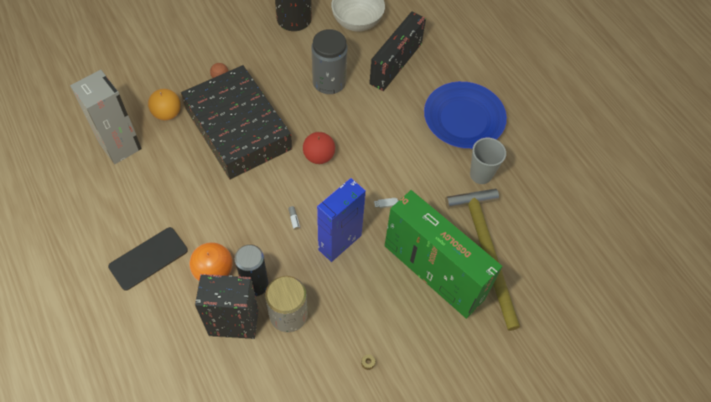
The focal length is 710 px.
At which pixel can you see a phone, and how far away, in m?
[147,258], 1.418 m

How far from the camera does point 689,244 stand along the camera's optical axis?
1.485 meters

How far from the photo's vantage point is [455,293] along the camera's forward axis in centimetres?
134.5

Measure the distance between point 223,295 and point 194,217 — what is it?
307 mm

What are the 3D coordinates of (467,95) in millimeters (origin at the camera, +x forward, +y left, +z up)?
(1648, -260, 245)

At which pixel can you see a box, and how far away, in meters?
(236,121), 1.523 meters

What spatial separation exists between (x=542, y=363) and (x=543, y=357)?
0.046ft

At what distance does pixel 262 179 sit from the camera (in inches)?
60.13

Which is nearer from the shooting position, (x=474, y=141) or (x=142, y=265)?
(x=142, y=265)

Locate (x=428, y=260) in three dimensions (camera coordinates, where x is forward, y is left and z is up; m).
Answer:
(1.340, -0.139, -0.113)

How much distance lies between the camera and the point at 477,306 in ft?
4.559

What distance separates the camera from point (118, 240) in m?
1.444

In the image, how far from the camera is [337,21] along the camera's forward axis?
1.716m

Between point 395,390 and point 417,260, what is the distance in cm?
24.9

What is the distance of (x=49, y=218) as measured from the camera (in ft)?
4.803

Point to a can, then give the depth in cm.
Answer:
(287, 303), 127.4 cm

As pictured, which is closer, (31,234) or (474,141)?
(31,234)

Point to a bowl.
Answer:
(358, 13)

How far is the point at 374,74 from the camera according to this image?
1.626m

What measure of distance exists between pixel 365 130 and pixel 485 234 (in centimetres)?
36.5

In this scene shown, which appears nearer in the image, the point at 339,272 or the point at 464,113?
the point at 339,272
